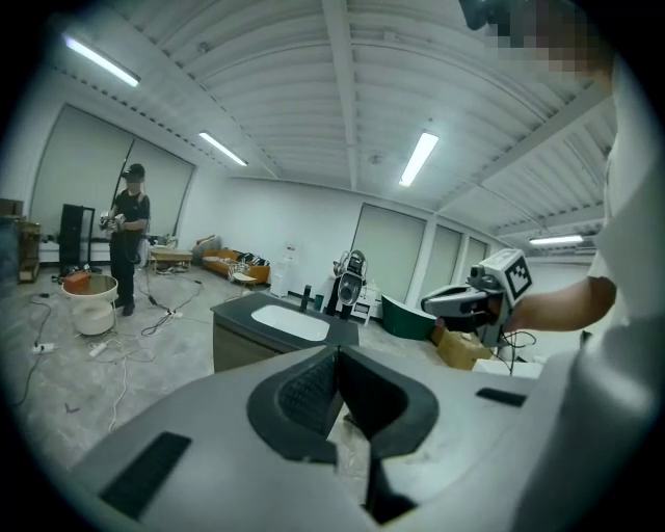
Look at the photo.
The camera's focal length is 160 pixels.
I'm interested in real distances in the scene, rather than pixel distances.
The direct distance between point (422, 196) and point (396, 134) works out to 6.0 feet.
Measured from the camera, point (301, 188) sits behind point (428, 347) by 3.5 feet.
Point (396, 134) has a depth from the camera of 5.4 feet.
